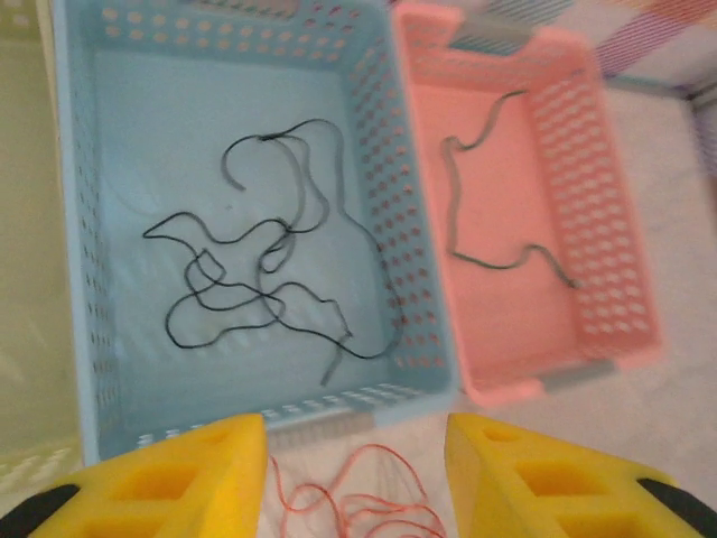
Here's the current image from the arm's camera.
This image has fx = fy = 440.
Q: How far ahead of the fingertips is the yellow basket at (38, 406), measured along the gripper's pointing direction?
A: approximately 12.9 cm
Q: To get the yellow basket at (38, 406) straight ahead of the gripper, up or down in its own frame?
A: down
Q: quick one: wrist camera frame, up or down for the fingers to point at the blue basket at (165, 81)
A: up
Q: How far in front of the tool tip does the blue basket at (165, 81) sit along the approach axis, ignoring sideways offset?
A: approximately 28.4 cm
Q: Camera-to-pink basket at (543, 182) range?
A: approximately 44.8 cm
